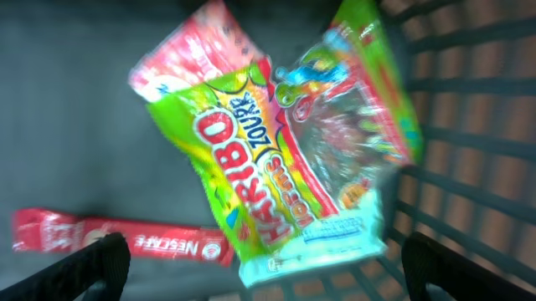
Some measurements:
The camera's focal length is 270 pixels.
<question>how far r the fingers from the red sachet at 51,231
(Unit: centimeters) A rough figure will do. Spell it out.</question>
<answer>Nineteen centimetres</answer>
